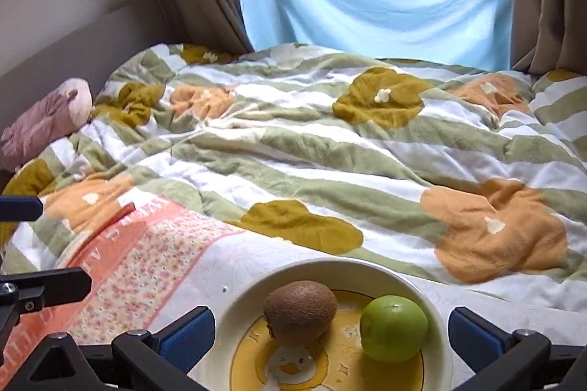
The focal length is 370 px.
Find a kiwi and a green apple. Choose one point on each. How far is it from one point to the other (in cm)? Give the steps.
Kiwi: at (299, 310), depth ≈ 29.0 cm
Green apple: at (395, 325), depth ≈ 26.3 cm
Difference across the image ≈ 7.3 cm
Depth difference = 29.0 - 26.3 = 2.7 cm
Total distance = √(difference across the image² + depth difference²) = √(7.3² + 2.7²) = 7.8 cm
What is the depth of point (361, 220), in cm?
67.5
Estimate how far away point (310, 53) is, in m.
1.189
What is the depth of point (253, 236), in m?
0.460
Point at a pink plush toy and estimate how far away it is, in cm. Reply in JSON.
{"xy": [63, 110], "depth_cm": 91.5}
